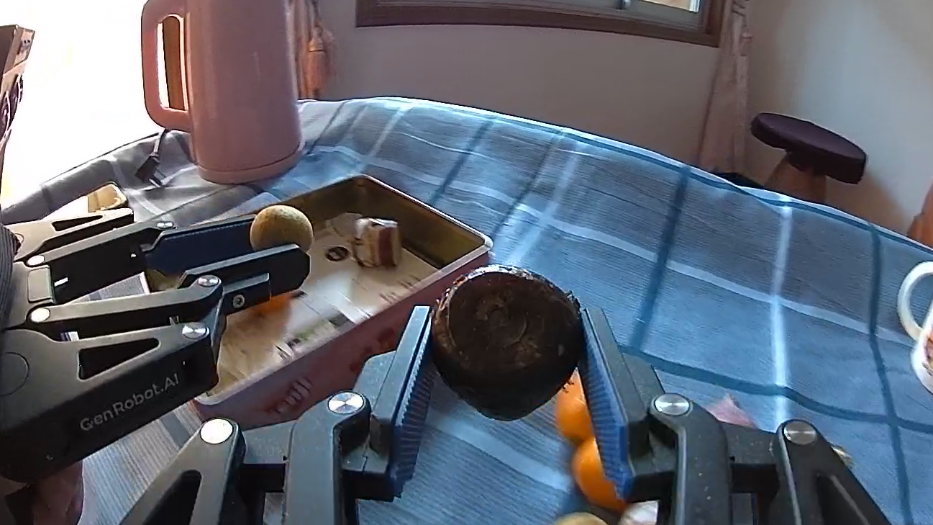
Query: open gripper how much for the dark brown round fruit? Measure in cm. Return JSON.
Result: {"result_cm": 3.7}
